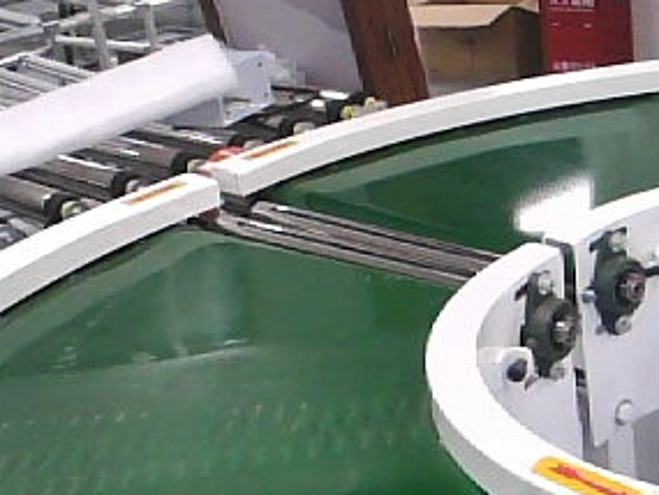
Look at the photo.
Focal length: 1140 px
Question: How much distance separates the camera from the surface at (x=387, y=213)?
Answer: 131.0 centimeters

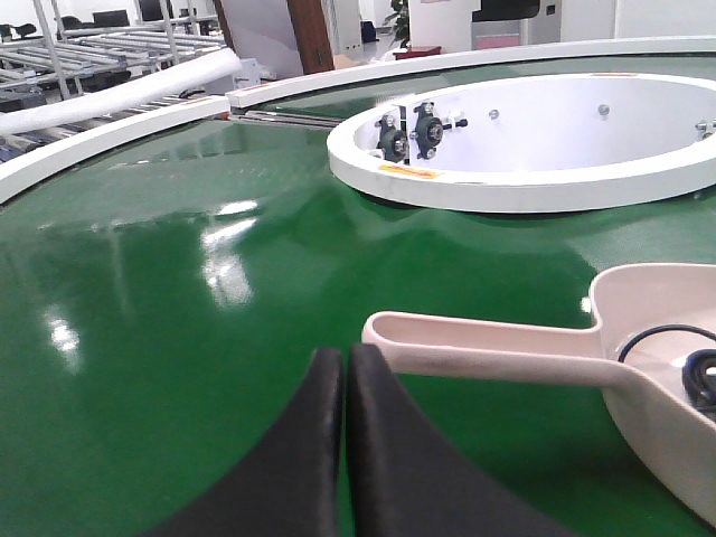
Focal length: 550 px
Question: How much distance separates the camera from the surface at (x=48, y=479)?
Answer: 32.4 centimeters

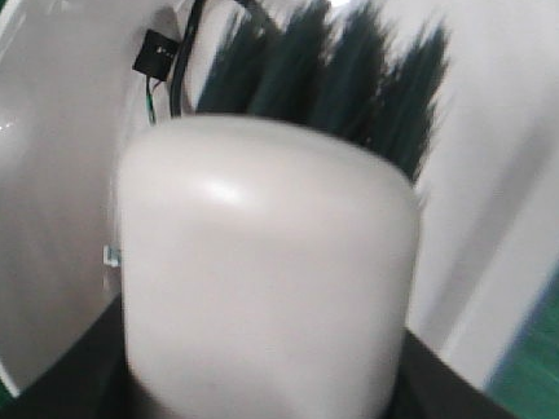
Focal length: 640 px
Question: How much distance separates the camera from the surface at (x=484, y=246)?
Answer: 21.1 centimeters

